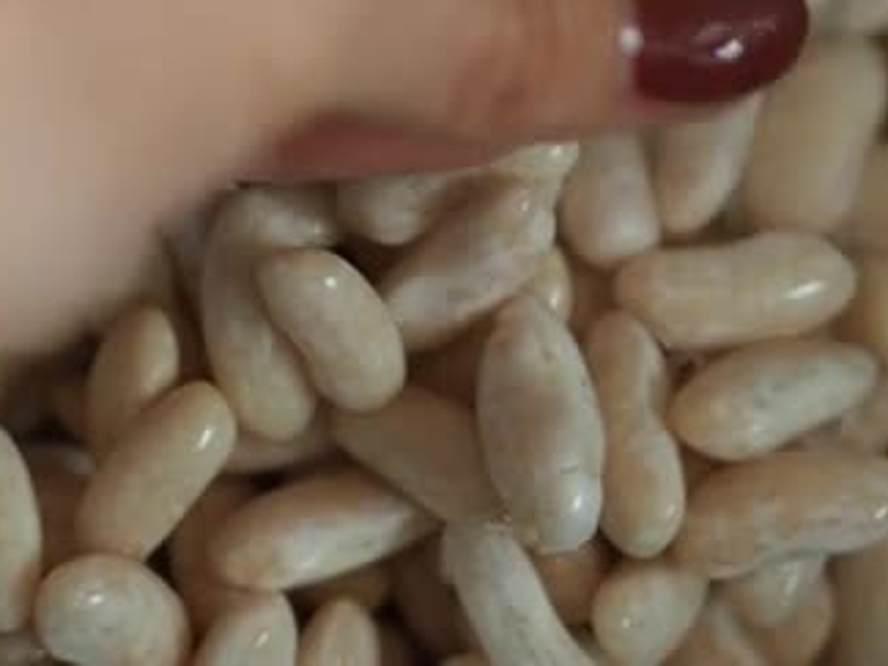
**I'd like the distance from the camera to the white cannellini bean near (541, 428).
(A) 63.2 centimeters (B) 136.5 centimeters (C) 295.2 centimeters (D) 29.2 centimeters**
D

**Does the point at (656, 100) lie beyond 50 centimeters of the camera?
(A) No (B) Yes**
A

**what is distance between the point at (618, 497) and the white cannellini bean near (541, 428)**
1.0 centimeters

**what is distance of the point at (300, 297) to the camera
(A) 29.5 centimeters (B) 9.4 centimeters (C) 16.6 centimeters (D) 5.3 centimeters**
A

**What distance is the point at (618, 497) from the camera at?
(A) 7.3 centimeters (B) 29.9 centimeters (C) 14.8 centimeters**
B

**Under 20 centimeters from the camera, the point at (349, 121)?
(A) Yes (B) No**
B

